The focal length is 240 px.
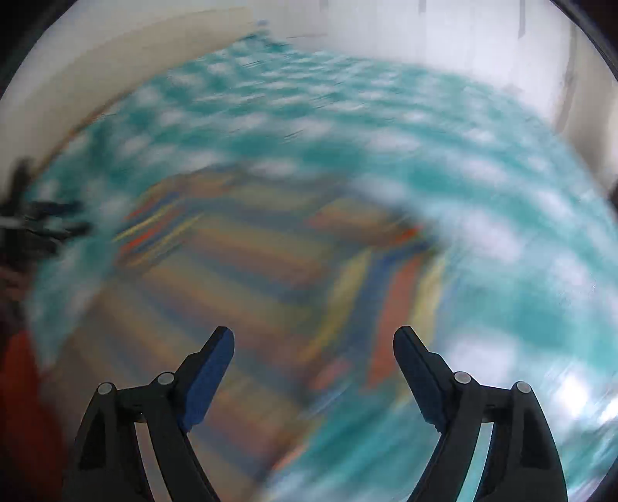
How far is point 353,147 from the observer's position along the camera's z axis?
14.79 inches

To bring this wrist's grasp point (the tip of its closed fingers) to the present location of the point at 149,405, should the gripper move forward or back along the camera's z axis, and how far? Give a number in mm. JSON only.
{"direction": "back", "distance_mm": 76}

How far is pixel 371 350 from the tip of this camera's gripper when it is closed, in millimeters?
96

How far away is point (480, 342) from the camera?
0.608 feet

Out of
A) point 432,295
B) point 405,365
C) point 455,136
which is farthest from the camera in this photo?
point 455,136

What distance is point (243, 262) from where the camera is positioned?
0.272 meters

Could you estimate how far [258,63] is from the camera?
0.833 meters

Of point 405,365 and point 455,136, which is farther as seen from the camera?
point 455,136

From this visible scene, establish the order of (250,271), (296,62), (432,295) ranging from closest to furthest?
(432,295), (250,271), (296,62)

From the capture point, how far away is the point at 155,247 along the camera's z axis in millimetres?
305

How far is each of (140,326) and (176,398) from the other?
243 millimetres

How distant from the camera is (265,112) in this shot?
1.683ft

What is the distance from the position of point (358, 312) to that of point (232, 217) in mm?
214

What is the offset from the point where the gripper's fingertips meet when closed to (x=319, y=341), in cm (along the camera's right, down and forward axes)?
(0.6, 3.4, 8.1)

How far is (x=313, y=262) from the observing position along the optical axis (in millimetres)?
262

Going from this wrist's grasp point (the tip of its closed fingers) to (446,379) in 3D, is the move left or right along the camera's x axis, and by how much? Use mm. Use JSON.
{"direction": "right", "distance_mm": 48}

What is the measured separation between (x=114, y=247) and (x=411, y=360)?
474 millimetres

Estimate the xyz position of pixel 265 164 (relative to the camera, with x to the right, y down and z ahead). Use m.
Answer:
(-0.080, -0.172, 0.379)

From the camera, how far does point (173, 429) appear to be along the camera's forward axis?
4.7cm

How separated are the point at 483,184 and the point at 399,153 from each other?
0.504 feet

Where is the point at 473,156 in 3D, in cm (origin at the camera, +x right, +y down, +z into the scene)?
(30.6, -20.3, 33.7)

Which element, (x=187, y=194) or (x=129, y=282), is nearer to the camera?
(x=129, y=282)

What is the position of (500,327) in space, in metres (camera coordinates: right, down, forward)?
(0.201, 0.067, 0.187)

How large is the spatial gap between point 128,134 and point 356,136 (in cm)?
66.3

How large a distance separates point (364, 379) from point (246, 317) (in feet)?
0.429

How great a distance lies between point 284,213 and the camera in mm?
309

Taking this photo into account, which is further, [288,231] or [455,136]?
[455,136]
